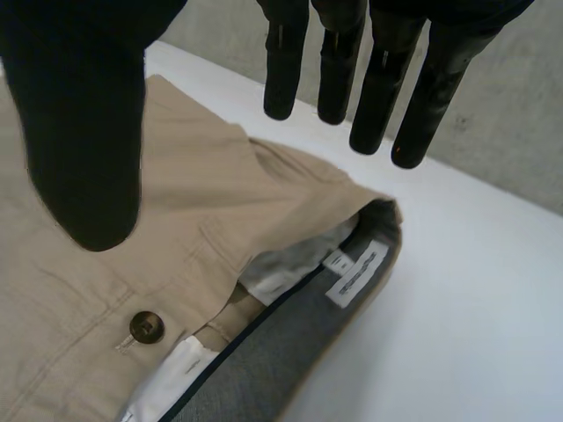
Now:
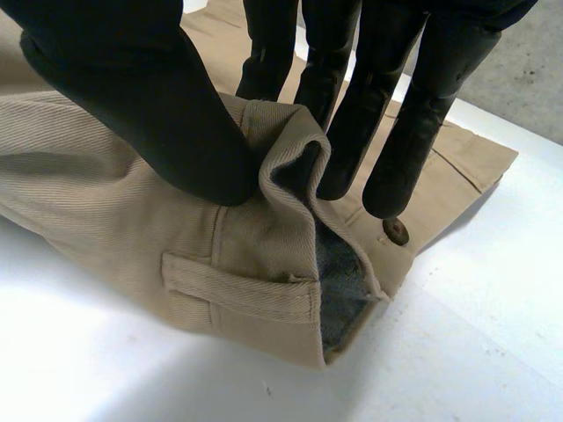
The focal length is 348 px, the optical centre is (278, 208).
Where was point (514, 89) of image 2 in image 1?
[449, 135]
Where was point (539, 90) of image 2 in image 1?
[472, 136]
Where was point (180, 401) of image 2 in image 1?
out of view
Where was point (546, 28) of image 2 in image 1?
[470, 80]
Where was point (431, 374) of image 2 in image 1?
out of view
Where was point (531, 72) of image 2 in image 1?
[463, 120]
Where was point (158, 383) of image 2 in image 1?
out of view
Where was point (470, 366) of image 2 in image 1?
out of view
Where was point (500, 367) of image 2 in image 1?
out of view
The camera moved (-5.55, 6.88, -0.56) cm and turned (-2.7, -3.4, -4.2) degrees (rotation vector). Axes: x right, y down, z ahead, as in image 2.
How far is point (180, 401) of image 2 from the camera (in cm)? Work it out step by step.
Same point in image 1: out of view, so can't triangulate
Depth ≈ 11.4 cm
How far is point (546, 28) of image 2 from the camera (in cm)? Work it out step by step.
Same point in image 1: (470, 80)
Lens distortion: small
Corrected for the turn = (470, 80) rotated by (2.7, 3.4, 4.2) degrees = (512, 72)
Disparity in y = 72 − 28 = 44 px
Pixels from centre = 72 − 208 = -136 px
Depth = (focal length × move down − pixels from centre × move ahead) / disparity = (348 × 6.88 − (-136) × (-0.56)) / 44 = (2394.24 − 76.16) / 44 = 2318.08 / 44 = 52.7 cm
